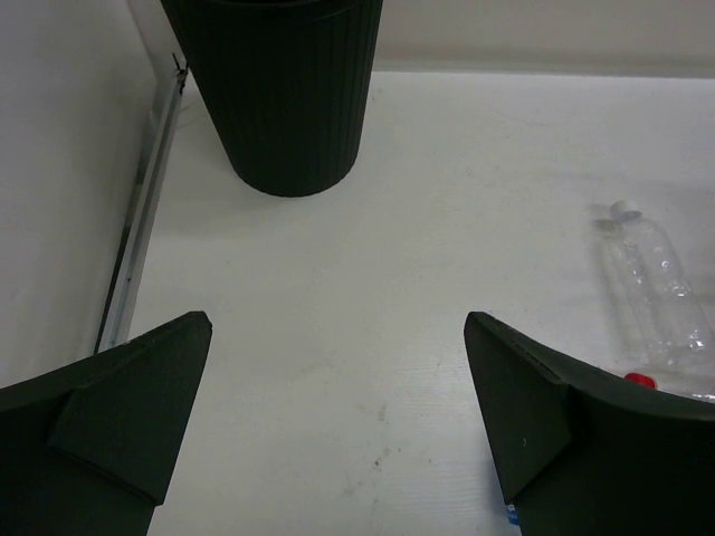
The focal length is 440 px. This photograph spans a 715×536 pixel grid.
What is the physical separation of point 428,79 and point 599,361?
48.9 centimetres

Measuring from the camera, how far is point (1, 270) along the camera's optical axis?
0.39 metres

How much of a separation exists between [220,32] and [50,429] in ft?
1.21

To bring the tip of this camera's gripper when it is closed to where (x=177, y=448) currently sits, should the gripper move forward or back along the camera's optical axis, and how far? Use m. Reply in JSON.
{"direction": "back", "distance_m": 0.029}

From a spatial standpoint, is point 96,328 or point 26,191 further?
point 96,328

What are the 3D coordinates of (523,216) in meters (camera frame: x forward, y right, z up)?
(0.582, 0.218, 0.078)

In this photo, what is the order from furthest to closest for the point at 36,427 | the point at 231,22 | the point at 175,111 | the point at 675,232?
1. the point at 175,111
2. the point at 675,232
3. the point at 231,22
4. the point at 36,427

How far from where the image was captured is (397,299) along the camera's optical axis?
52.0cm

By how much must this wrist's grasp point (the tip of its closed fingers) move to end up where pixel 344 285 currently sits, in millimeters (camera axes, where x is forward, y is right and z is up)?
(377, -13, 3)

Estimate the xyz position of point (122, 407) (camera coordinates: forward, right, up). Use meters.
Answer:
(0.091, -0.050, -0.028)

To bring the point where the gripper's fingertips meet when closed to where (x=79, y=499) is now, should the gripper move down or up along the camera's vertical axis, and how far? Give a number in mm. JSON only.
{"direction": "down", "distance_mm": 24}

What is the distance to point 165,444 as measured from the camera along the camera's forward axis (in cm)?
11.3

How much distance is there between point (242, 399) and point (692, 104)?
2.661 ft

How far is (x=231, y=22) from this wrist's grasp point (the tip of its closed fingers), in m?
0.30

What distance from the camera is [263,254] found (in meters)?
0.54

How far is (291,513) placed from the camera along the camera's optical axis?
416 mm

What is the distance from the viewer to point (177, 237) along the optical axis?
0.55 meters

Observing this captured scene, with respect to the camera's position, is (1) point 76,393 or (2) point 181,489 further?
(2) point 181,489

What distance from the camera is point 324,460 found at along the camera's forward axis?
438 millimetres

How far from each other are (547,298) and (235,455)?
1.298 feet

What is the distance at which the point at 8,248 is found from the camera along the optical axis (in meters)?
0.40

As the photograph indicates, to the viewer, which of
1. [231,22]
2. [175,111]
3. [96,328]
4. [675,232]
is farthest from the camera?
[175,111]

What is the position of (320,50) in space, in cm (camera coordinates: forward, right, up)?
(38.0, -3.5, 19.5)

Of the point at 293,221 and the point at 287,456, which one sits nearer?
the point at 287,456

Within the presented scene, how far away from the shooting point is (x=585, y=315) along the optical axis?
0.52m

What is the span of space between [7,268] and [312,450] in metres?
0.33

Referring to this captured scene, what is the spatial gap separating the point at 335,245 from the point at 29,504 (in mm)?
490
